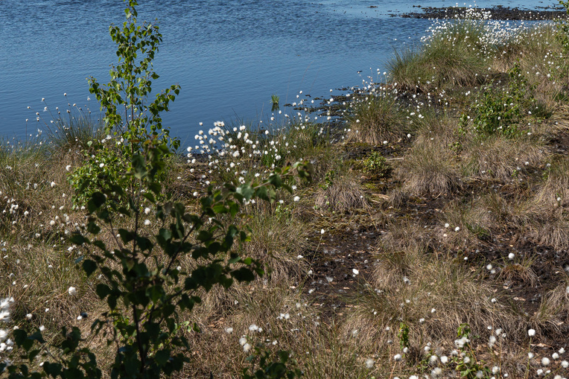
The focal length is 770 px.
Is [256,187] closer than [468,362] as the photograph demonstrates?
Yes

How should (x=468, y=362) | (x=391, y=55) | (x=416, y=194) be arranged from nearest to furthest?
1. (x=468, y=362)
2. (x=416, y=194)
3. (x=391, y=55)

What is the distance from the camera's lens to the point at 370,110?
12635 mm

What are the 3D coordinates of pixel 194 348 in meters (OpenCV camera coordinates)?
(-0.70, 1.23, 6.07)

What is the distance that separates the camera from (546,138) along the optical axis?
12.1m

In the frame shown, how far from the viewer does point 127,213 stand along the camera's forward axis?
2810 millimetres

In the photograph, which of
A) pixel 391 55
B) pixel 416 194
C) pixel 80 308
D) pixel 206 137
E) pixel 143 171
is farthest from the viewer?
pixel 391 55

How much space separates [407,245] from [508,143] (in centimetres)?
360

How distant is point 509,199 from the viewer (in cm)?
968

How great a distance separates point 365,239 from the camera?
28.9ft

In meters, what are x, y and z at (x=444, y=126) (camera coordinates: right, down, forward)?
(2.48, -0.98, 12.04)

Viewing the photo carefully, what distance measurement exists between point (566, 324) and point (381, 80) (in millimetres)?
11008

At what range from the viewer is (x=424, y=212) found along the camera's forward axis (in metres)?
9.54

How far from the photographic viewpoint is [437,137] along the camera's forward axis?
37.7 feet

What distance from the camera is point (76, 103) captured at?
49.6ft

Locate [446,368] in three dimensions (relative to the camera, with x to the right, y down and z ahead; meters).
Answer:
(1.26, 1.39, 6.15)

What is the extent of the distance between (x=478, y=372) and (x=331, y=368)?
3.66ft

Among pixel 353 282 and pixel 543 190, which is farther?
pixel 543 190

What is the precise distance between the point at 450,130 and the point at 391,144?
958mm

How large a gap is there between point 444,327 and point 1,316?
3662 millimetres

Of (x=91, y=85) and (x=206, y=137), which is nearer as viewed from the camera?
(x=91, y=85)

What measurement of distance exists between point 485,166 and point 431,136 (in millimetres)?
1293

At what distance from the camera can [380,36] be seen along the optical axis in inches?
901
